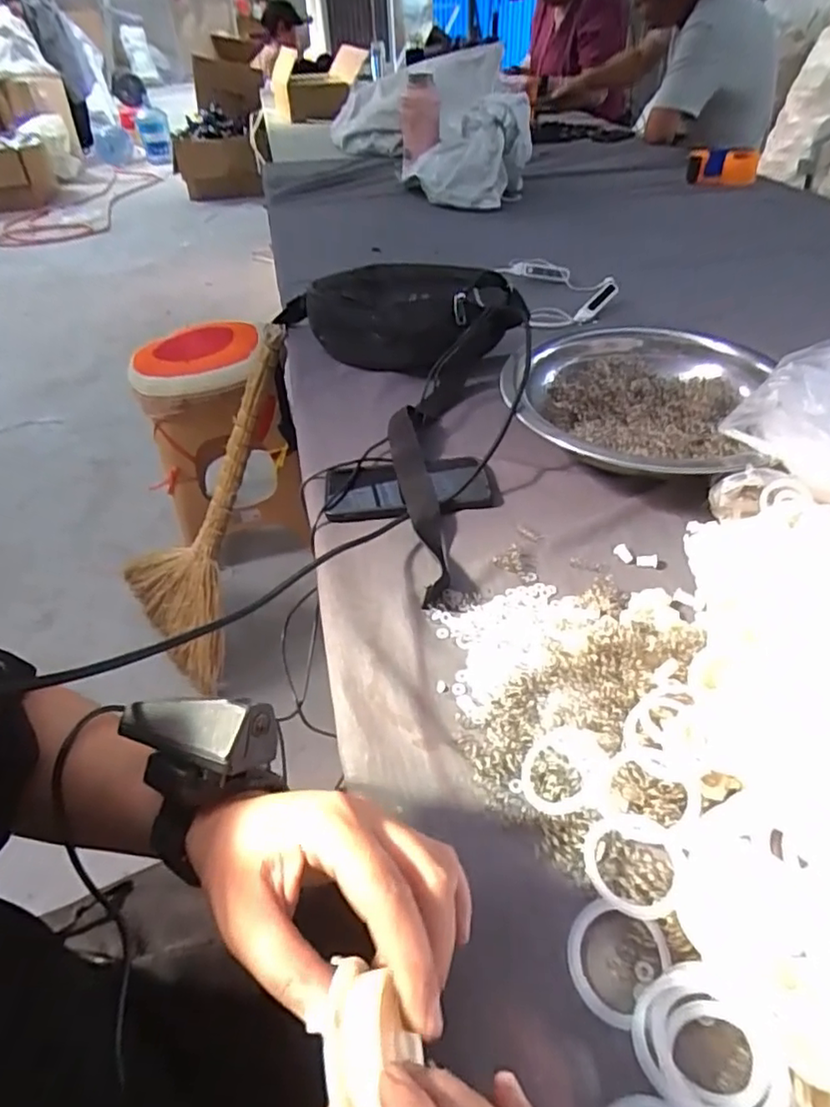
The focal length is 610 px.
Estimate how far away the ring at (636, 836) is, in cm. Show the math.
Opposite edges: (630, 818), (630, 917)
Physical size across the view ≈ 5.5 cm
Size in the image = 917 - 818 = 99 px
Depth = focal length * physical size / size in the image = 610 * 5.5 / 99 = 33.9 cm
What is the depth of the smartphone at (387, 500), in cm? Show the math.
Opposite edges: (325, 496), (494, 477)
Physical size across the view ≈ 17.1 cm
Size in the image = sqrt((494 - 325)^2 + (496 - 477)^2) = 170 px
Depth = focal length * physical size / size in the image = 610 * 17.1 / 170 = 61.4 cm
